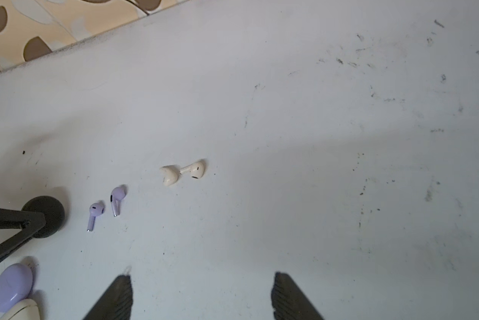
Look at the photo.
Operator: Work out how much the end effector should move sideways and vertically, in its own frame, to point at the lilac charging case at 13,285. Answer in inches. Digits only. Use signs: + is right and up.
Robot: -8.7, -7.4
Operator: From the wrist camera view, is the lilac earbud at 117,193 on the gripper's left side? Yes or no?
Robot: Yes.
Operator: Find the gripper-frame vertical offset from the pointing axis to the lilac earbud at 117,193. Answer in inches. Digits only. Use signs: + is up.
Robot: -4.2
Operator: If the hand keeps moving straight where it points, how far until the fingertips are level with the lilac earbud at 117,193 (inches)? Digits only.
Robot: 7.7
